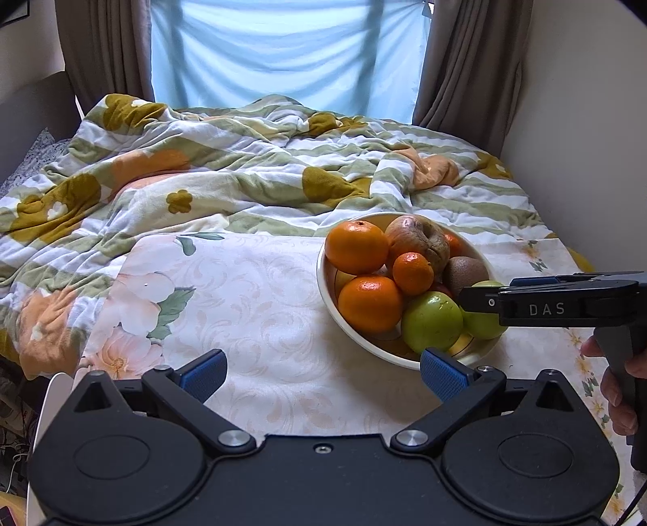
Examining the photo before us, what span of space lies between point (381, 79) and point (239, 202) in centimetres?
103.3

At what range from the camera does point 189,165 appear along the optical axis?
2.364ft

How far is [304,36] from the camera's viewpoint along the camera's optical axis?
99.1 centimetres

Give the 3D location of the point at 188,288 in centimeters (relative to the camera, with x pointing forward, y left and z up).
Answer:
(28.3, 13.6, -0.6)

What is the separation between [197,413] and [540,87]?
1.381 m

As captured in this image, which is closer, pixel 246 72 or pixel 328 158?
pixel 328 158

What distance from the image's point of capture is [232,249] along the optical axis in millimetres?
323

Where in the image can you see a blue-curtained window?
(282, 53)

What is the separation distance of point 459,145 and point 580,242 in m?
0.595

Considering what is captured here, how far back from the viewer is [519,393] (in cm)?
8.1

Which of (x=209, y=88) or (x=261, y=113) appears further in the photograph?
(x=209, y=88)

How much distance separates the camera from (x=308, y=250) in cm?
33.2

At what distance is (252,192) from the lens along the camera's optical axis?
0.660 metres

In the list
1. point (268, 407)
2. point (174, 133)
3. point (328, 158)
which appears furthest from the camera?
point (328, 158)

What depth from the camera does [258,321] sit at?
267 mm

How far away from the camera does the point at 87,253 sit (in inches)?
20.66

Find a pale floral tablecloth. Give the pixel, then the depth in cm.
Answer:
[258, 307], 27.7 cm

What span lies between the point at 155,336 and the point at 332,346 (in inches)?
6.41

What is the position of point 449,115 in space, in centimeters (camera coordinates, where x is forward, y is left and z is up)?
(112.6, -57.2, 75.3)
